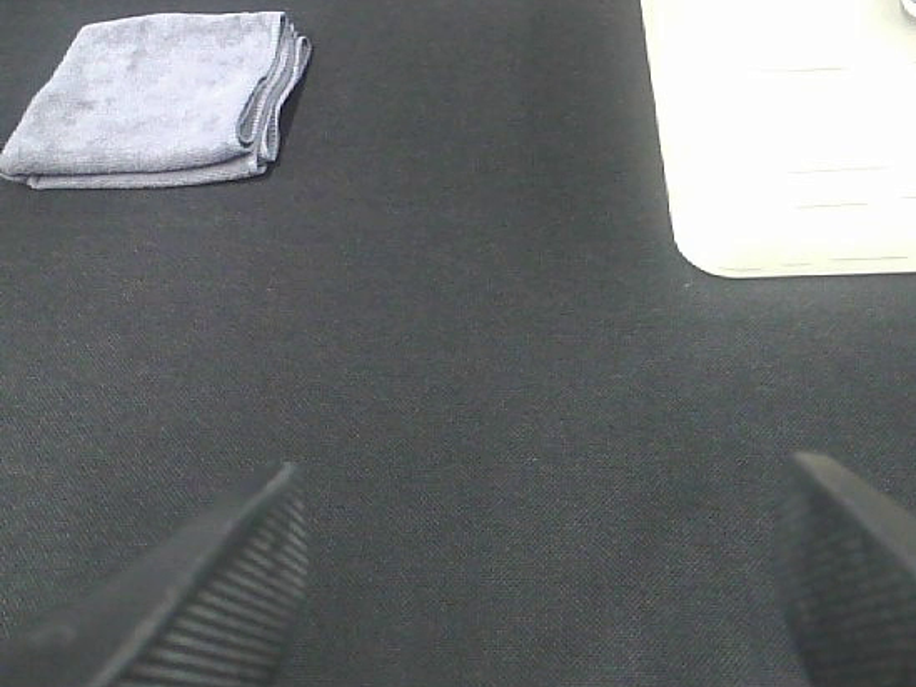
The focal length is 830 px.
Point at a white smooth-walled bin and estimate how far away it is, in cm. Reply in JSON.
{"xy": [861, 114], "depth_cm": 37.5}
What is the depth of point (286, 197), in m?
0.522
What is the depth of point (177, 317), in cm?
46.4
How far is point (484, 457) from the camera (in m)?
0.402
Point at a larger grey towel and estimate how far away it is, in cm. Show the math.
Pixel: (164, 99)
Edges: (31, 102), (284, 98)
Size in pixels = √((284 − 31)² + (102 − 98)²) = 253 px
True size ≈ 16.5 cm
Distance from the camera = focal length × true size ÷ size in pixels = 830 × 16.5 ÷ 253 = 54.1 cm
